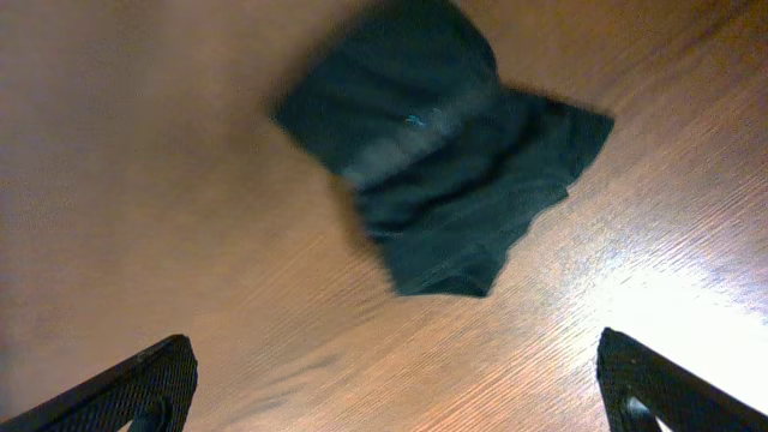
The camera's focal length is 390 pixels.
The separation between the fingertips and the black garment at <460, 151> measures 16 centimeters.
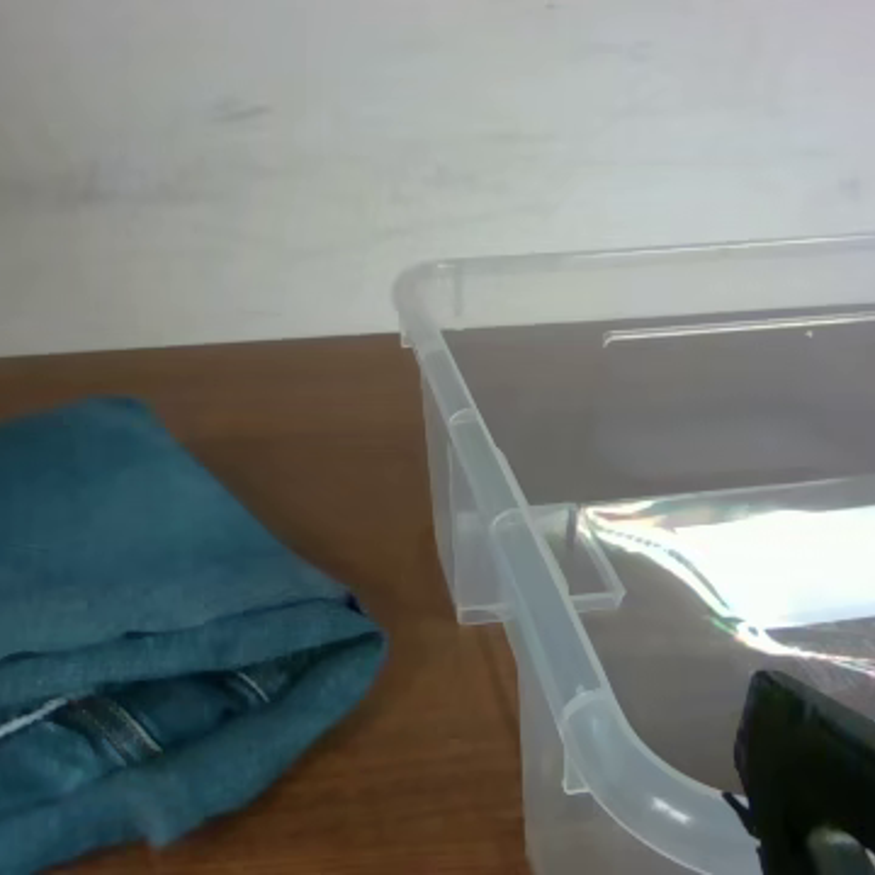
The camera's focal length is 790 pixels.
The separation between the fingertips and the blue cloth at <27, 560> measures 24 centimeters.
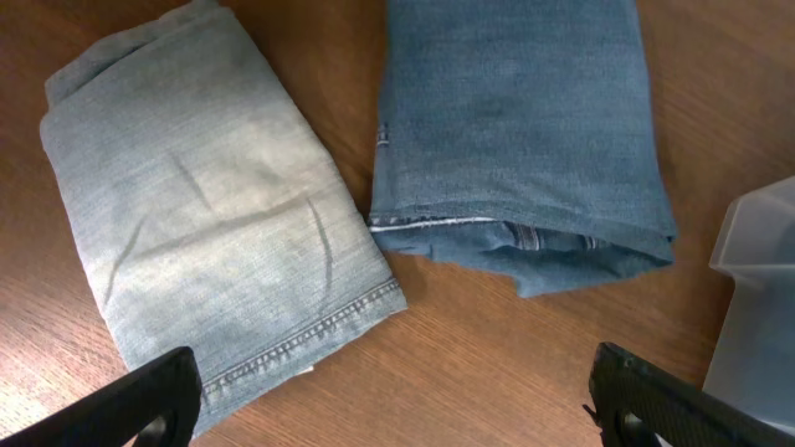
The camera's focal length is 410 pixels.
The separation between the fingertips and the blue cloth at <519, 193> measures 17 centimeters.
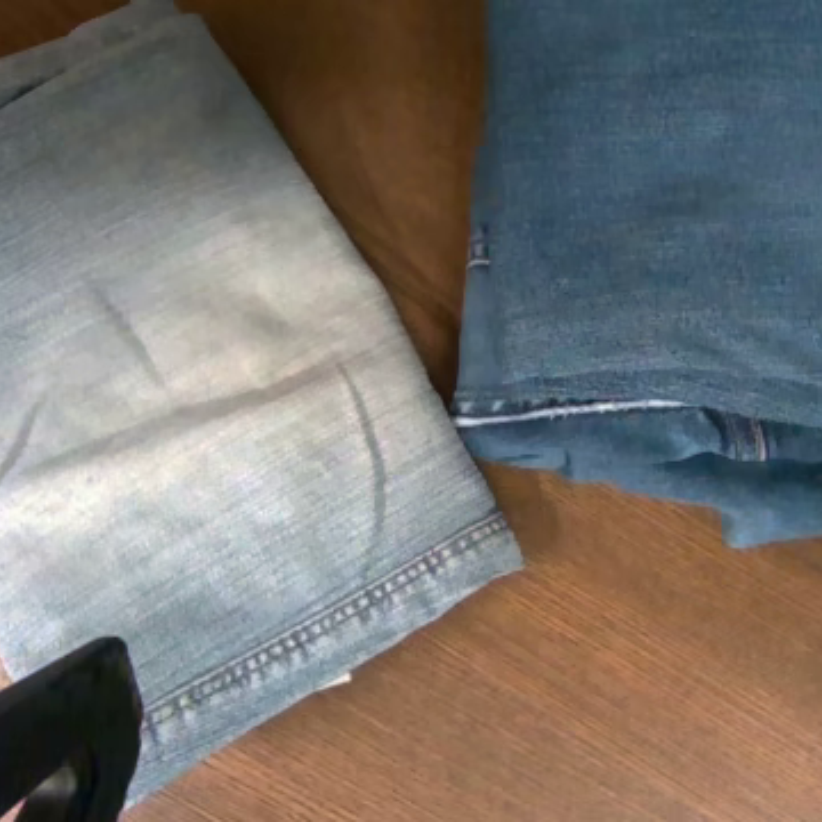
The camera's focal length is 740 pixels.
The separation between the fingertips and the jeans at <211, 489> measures 18 centimeters.
